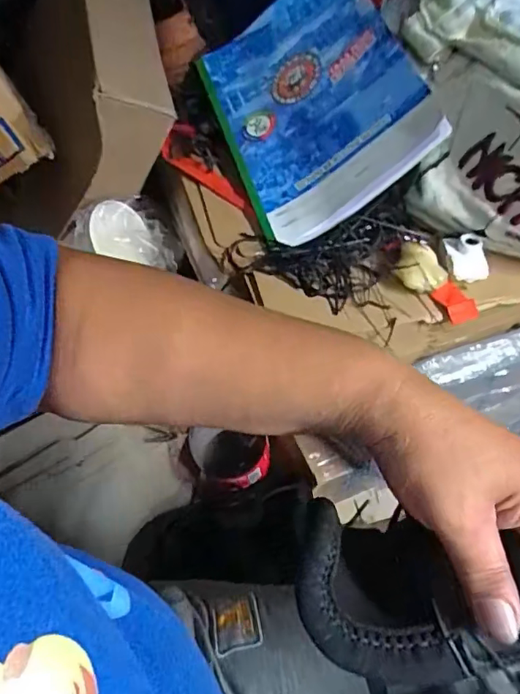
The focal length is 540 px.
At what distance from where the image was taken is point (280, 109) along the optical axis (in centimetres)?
51.3

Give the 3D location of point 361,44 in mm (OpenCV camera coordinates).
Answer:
(85, -253, 473)

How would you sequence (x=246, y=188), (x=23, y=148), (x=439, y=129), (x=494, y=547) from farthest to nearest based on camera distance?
(x=246, y=188)
(x=23, y=148)
(x=439, y=129)
(x=494, y=547)

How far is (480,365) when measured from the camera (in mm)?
447

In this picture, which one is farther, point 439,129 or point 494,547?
point 439,129

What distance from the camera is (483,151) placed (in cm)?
42.5

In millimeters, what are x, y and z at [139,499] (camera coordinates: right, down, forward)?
(-152, 192, 663)

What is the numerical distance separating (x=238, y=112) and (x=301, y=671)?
470 millimetres

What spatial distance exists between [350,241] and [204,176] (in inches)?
6.30

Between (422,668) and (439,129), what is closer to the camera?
(422,668)

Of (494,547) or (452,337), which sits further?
(452,337)

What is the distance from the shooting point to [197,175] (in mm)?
522

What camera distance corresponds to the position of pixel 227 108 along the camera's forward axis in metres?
0.54

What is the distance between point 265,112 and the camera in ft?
1.71

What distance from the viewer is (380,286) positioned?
0.45 meters

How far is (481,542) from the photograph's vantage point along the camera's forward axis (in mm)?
227

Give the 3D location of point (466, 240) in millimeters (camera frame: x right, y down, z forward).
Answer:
(169, -86, 449)

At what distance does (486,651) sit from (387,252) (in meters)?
0.31

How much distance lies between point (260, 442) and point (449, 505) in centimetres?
43.0

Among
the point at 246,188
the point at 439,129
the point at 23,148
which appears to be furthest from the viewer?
the point at 246,188

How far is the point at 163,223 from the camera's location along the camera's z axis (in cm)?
54.0

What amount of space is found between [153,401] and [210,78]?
0.40m

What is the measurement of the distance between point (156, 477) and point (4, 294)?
0.46 metres
